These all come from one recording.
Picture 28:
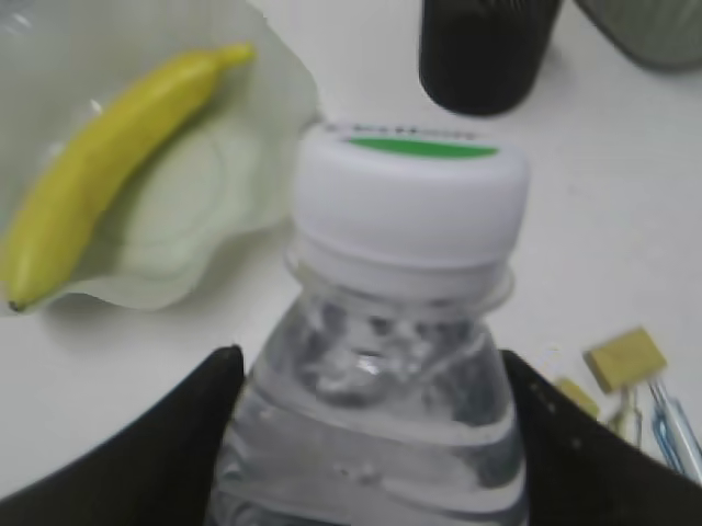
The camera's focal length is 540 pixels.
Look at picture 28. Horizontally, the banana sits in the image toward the left.
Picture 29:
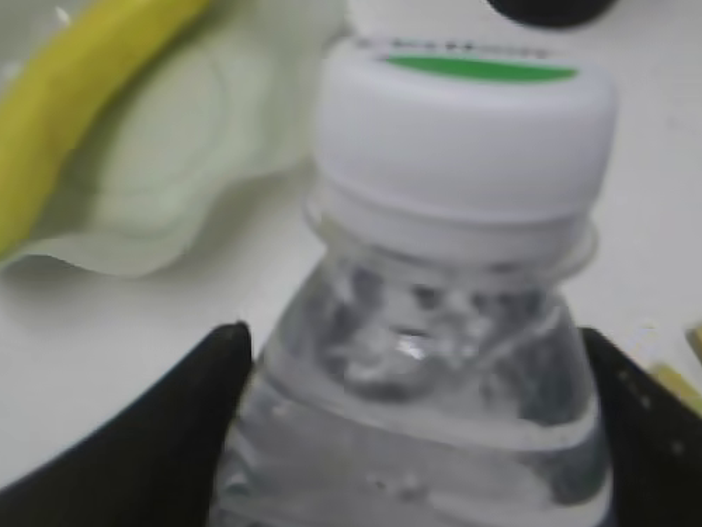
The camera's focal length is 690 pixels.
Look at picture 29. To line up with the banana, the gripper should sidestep left.
